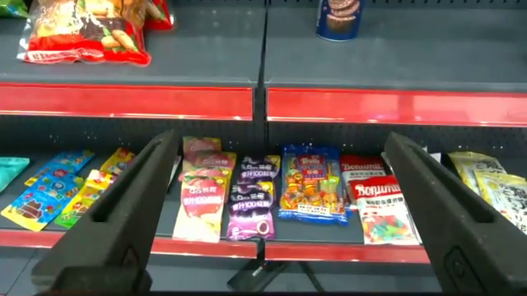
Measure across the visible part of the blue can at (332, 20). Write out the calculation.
Actual span ≈ 6.2 cm
Endpoints: (317, 20), (360, 20)
Span in pixels = 360 - 317 = 43 px
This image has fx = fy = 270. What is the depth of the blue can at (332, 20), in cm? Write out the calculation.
Distance from the camera = focal length * actual span / span in pixels = 270 * 6.2 / 43 = 38.9 cm
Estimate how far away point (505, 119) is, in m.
0.32
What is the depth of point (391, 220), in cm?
60.5
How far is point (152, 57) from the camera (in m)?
0.38
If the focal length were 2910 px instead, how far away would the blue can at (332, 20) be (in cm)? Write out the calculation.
Distance from the camera = focal length * actual span / span in pixels = 2910 * 6.2 / 43 = 419.6 cm
